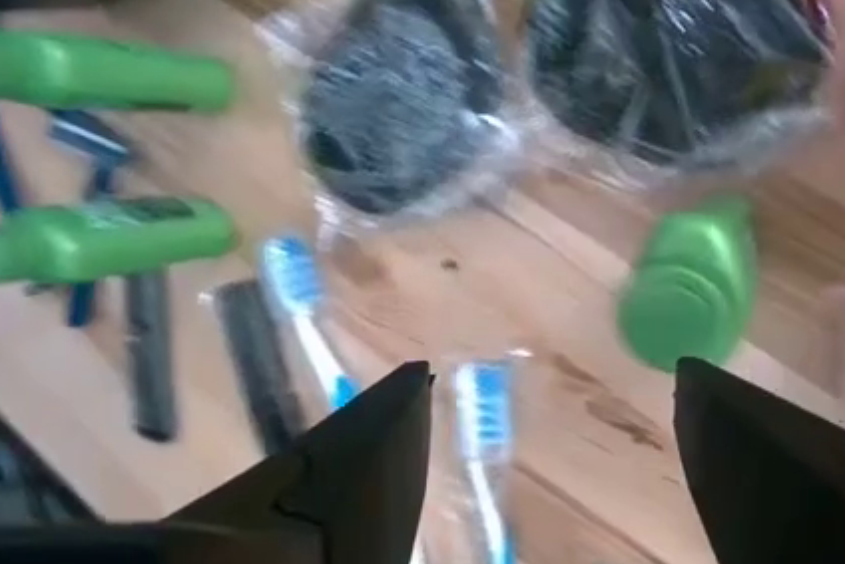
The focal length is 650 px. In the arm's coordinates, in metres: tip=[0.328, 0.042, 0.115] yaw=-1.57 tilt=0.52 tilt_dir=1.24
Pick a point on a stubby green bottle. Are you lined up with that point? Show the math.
Stubby green bottle: pixel (688, 291)
Going straight down, the gripper lands at: (613, 342)
Error right in the picture ~ 0.014 m
Error up in the picture ~ 0.012 m
Picture right, in the arm's axes = (cos(yaw), sin(yaw)) = (cos(-1.57), sin(-1.57)) = (0.001, -1.000)
Picture up, in the arm's axes = (-sin(yaw), cos(yaw)) = (1.000, 0.001)
Move = error right * picture right + error up * picture up = 0.014 * (0.001, -1.000) + 0.012 * (1.000, 0.001) = (0.012, -0.014) m
Goal = tip + move = (0.328, 0.042) + (0.012, -0.014) = (0.340, 0.028) m
Distance to move = sqrt(0.012**2 + (-0.014)**2) = 0.018 m
Lined up (within 0.02 m)? 0.018 < 0.02, so yes
